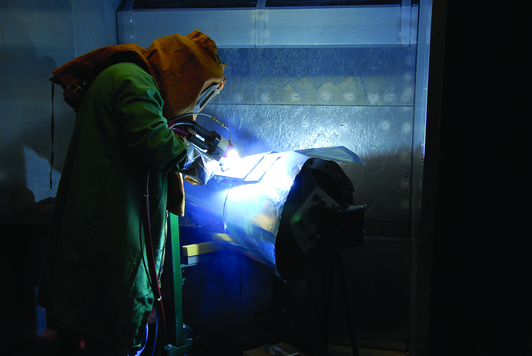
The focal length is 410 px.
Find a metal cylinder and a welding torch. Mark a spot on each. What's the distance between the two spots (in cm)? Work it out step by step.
Metal cylinder: pixel (270, 209), depth ~ 192.9 cm
Welding torch: pixel (208, 137), depth ~ 211.6 cm
Gap in the image plane ~ 47.6 cm
Depth gap = 211.6 - 192.9 = 18.7 cm
Total distance = sqrt(gap in the image plane**2 + depth gap**2) = sqrt(47.6**2 + 18.7**2) = 51.1 cm
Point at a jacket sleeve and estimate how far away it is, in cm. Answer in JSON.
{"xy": [146, 123], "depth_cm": 168.0}
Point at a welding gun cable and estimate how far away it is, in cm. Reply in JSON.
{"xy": [151, 256], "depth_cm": 186.0}
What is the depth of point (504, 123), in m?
2.009
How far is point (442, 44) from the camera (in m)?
1.931
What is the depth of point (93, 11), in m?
3.096
